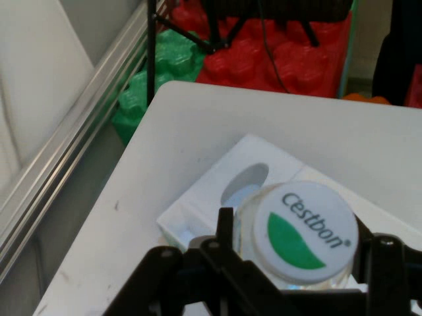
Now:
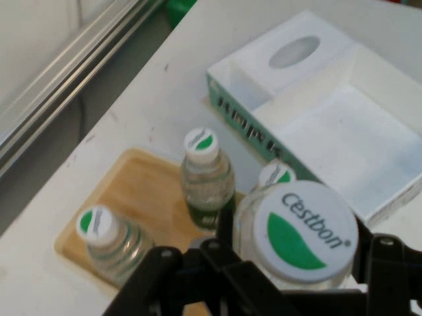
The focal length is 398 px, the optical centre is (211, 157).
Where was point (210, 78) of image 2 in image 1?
[162, 228]
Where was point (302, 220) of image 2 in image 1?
moved
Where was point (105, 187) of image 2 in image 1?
out of view
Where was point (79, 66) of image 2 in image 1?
[24, 214]
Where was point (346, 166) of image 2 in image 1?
hidden
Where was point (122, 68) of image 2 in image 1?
[75, 191]
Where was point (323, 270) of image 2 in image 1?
moved
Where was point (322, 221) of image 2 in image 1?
moved
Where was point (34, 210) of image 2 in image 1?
out of view
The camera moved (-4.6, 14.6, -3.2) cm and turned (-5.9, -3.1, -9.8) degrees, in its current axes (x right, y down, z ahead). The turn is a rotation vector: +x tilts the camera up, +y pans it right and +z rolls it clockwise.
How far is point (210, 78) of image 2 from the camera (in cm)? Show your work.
In image 1: (162, 228)
Lens distortion: small
Corrected for the turn = (162, 228) rotated by (5.9, 3.1, 9.8) degrees = (176, 179)
Shift in y = 179 - 78 = 101 px
Pixels from centre = 179 - 157 = 22 px
Depth = (focal length * move down - pixels from centre * move ahead) / shift = (398 * 14.6 - 22 * (-3.2)) / 101 = (5810.8 - (-70.4)) / 101 = 5881.2 / 101 = 58.2 cm
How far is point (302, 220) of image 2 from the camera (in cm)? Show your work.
In image 1: it moved, so can't triangulate
Depth by eye ~ 15.3 cm
